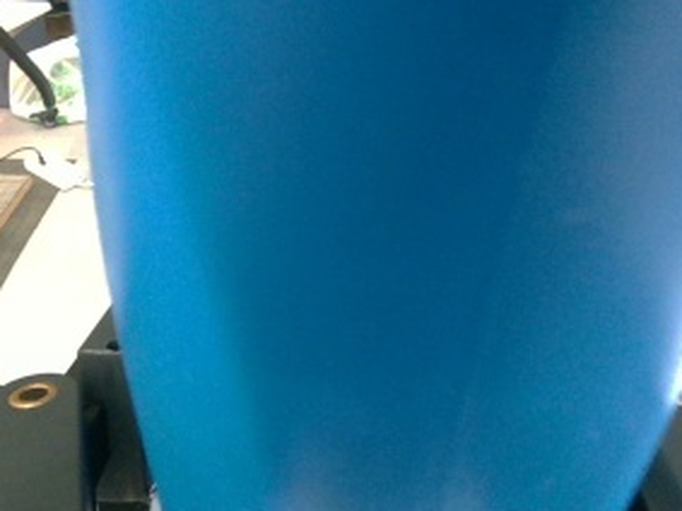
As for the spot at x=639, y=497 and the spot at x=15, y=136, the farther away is the spot at x=15, y=136.
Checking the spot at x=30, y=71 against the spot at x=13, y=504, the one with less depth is the spot at x=13, y=504.
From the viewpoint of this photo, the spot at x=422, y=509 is 0.06 m away.
